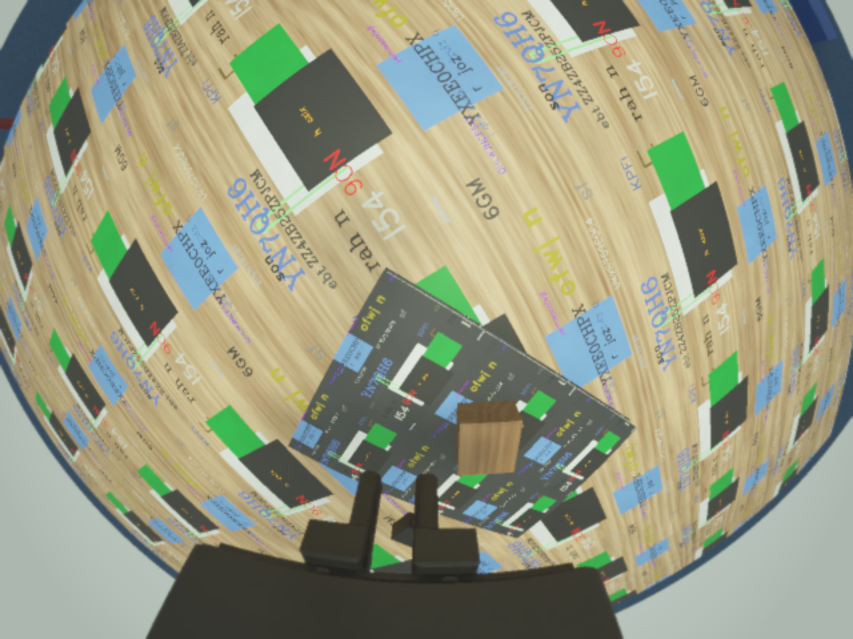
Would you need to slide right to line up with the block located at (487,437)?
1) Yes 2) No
1)

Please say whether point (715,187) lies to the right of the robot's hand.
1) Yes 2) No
1)

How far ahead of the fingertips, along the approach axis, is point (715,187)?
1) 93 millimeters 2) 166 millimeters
1)

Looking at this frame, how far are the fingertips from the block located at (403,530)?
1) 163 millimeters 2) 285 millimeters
1)

